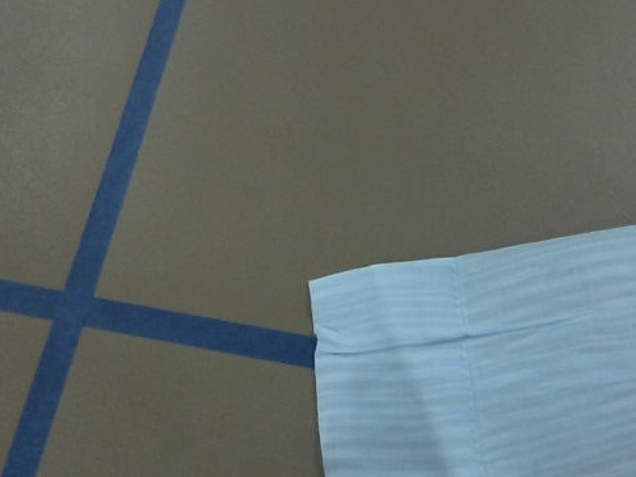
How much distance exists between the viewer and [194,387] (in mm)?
189

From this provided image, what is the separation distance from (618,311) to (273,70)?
0.478 feet

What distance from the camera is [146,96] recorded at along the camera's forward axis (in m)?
0.221

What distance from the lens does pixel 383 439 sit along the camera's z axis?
0.185 m

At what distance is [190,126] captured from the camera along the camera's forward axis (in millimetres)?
217

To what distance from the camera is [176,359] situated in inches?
7.54

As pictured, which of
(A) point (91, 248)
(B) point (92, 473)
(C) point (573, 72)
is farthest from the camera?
(C) point (573, 72)

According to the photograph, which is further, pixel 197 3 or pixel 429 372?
pixel 197 3

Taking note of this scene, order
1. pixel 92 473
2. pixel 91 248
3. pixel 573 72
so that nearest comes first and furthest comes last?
pixel 92 473
pixel 91 248
pixel 573 72

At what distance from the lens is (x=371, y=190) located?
21.1 centimetres

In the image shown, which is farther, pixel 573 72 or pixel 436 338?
pixel 573 72

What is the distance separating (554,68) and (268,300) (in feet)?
0.456

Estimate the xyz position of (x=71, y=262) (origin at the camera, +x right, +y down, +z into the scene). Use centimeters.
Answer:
(-8.1, 0.8, 20.0)

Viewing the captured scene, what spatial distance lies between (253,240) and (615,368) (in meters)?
0.122

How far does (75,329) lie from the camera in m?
0.194

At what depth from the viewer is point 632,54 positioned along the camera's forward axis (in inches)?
9.12

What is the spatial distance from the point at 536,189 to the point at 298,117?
0.088 m

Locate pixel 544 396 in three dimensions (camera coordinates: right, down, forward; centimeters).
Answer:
(6.9, 4.8, 18.9)

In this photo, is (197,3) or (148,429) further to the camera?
(197,3)

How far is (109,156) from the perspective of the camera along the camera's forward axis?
213 millimetres

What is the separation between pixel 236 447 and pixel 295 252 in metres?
0.063

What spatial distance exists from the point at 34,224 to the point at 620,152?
20.6cm

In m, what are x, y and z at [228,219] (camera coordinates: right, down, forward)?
(-0.030, -0.006, 0.206)
